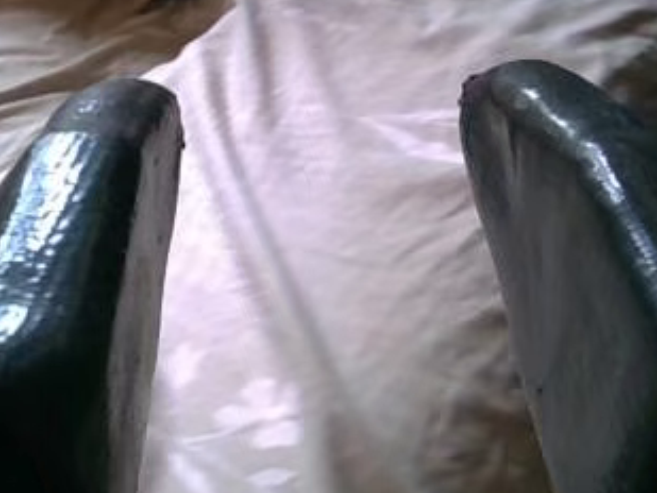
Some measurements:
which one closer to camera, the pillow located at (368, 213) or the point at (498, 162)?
the point at (498, 162)
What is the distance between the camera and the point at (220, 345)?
roughly 35.5 cm
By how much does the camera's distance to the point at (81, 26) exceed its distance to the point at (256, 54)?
roughly 23.5 cm
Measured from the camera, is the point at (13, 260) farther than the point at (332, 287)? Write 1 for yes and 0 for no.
0
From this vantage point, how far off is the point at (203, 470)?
roughly 31.1 cm
